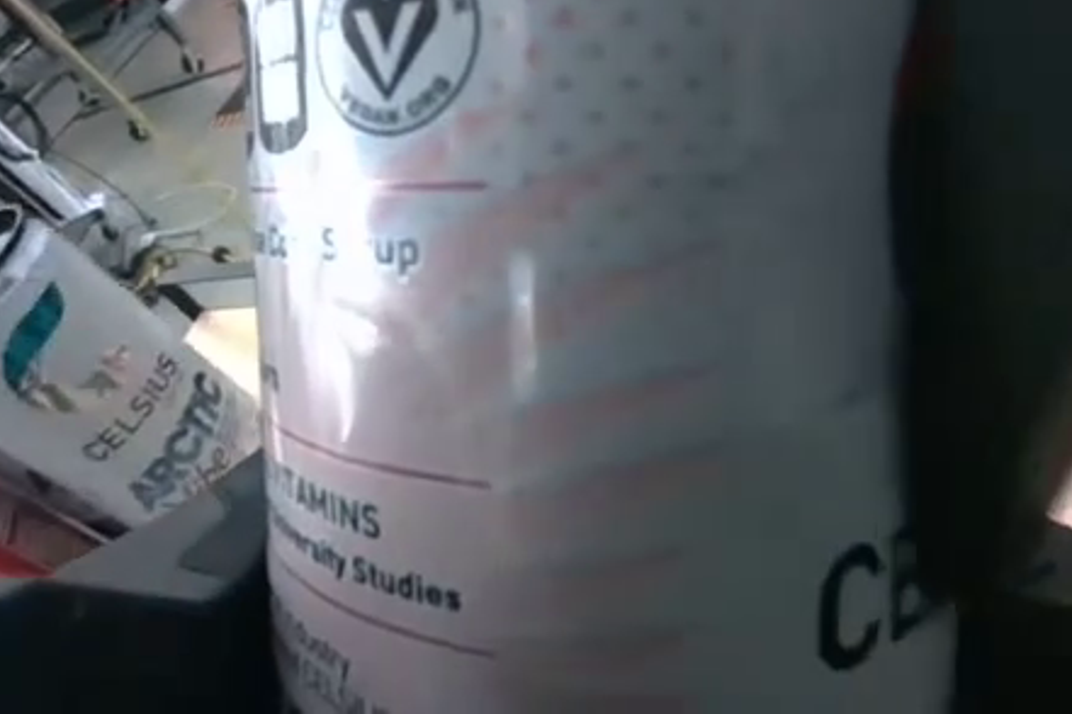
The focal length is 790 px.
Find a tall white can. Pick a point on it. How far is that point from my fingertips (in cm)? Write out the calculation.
Where the fingertips would meet: pixel (568, 421), depth: about 11.0 cm
Tall white can: pixel (582, 23), depth: about 4.7 cm
Forward = object depth - fingertip depth = 4.7 - 11.0 = -6.3 cm
Right of the fingertips: about -0.5 cm
Down from the fingertips: about -3.5 cm
Total distance = sqrt(forward^2 + right^2 + down^2) = sqrt((-6.3)^2 + (-0.5)^2 + (-3.5)^2) = 7.2 cm
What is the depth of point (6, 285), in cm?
20.0
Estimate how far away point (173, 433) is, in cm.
23.6
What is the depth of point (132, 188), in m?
3.436
